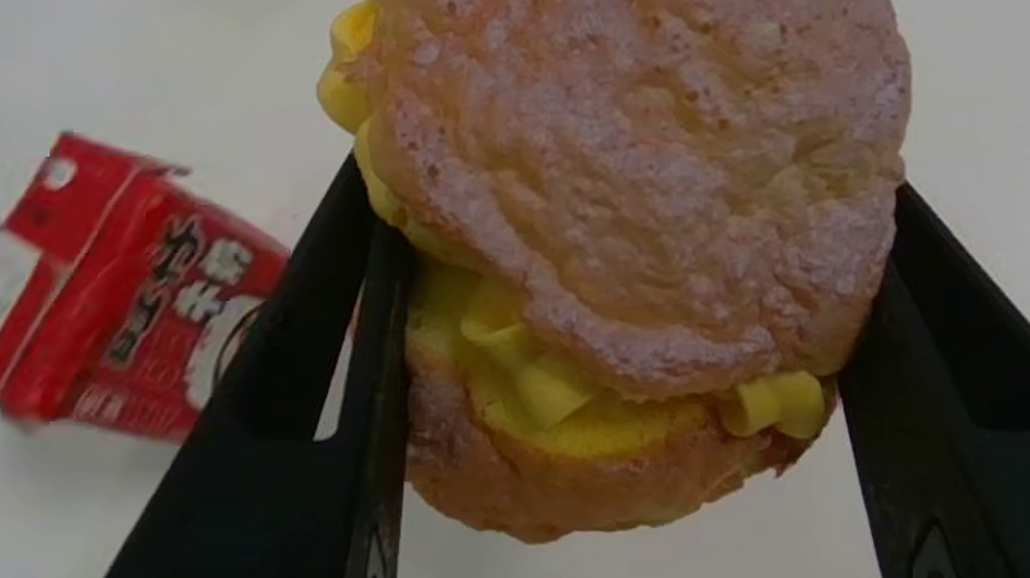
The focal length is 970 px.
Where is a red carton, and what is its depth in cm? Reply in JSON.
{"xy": [92, 324], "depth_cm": 17.3}
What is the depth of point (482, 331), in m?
0.103
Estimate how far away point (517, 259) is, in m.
0.096
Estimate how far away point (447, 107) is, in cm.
10.0
